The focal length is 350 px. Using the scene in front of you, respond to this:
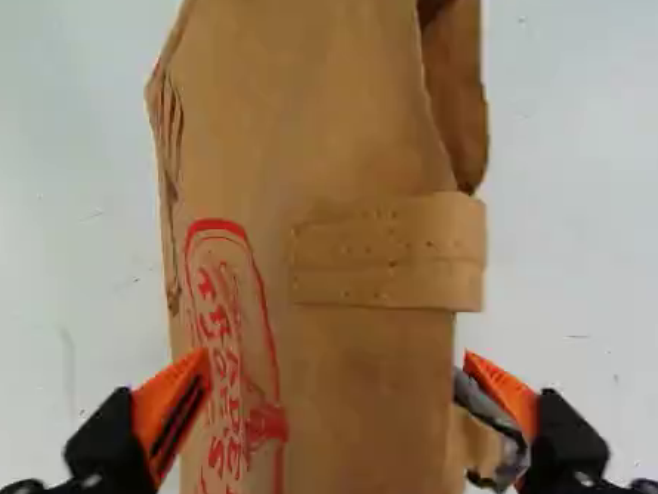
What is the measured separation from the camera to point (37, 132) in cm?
34.2

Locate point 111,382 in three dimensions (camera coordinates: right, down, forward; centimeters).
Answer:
(-20.5, 12.8, 32.5)

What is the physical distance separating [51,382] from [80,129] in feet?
0.773

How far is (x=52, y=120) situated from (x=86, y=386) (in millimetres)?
248

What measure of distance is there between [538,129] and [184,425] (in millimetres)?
434

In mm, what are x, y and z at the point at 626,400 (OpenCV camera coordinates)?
(348, 178, 379)

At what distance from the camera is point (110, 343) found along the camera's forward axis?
1.079ft

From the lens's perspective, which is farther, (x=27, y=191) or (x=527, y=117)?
(x=527, y=117)

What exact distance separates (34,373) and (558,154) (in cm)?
57.3

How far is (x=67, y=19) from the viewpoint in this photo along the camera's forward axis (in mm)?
355

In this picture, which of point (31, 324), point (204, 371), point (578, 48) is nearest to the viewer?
point (204, 371)

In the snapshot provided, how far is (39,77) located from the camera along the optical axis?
0.347 metres

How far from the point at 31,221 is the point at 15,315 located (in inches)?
3.46

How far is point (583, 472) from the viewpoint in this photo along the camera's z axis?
10.4 centimetres

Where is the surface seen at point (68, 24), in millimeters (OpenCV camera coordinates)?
(-240, -203, 355)

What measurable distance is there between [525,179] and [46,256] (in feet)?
1.585

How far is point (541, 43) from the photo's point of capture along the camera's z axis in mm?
404

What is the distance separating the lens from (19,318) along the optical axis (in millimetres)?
323

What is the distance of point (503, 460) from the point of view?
11.1 cm

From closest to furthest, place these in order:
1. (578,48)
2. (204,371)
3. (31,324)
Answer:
(204,371) → (31,324) → (578,48)

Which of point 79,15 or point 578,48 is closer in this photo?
point 79,15

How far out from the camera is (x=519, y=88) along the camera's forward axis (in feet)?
1.300
